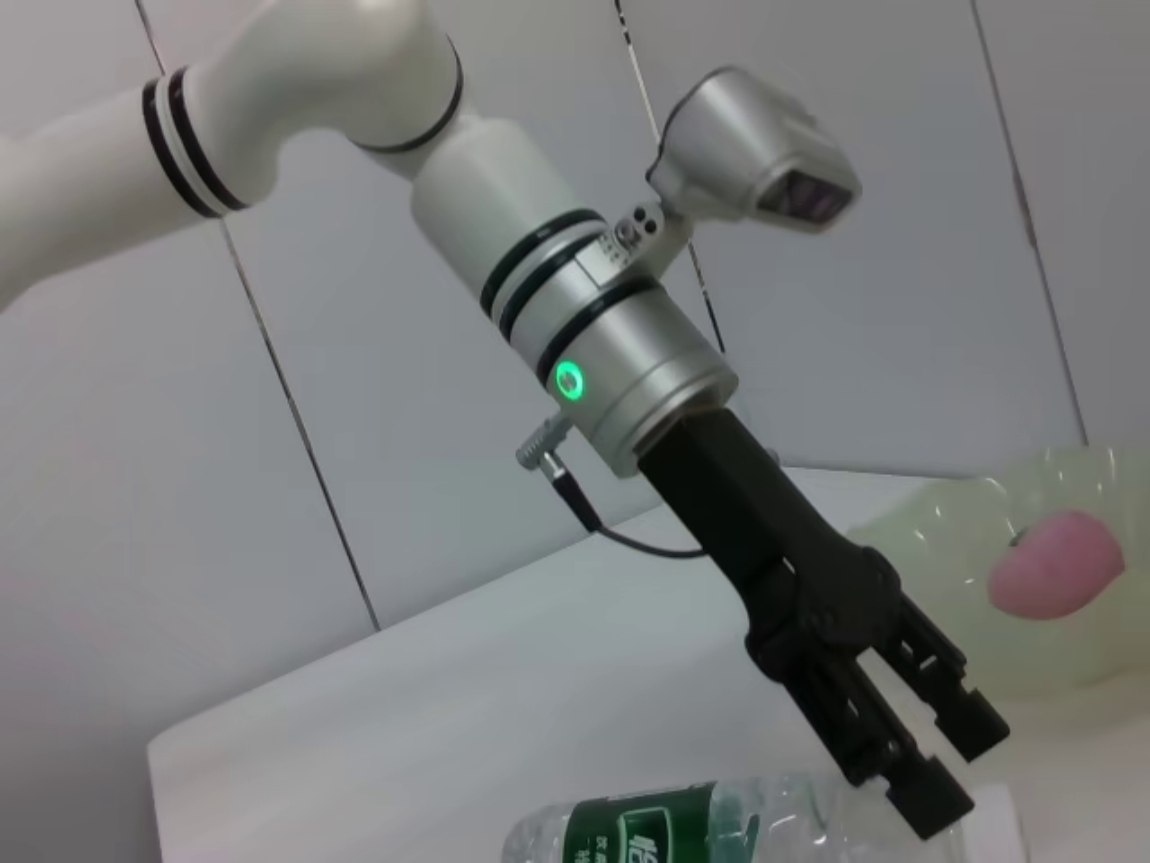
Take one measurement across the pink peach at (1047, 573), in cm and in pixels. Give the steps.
Physical size ≈ 6.3 cm
Endpoints: (1001, 609), (1107, 529)
Size in pixels = √((1107 - 1001)² + (609 - 529)²) = 133 px
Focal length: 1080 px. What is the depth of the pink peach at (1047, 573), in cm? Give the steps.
Distance from the camera = focal length × physical size / size in pixels = 1080 × 6.3 / 133 = 51.2 cm
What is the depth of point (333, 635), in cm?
94.2
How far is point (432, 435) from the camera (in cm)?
96.7
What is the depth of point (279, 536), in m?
0.927
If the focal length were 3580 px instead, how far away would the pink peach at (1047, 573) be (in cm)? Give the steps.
Distance from the camera = focal length × physical size / size in pixels = 3580 × 6.3 / 133 = 169.6 cm
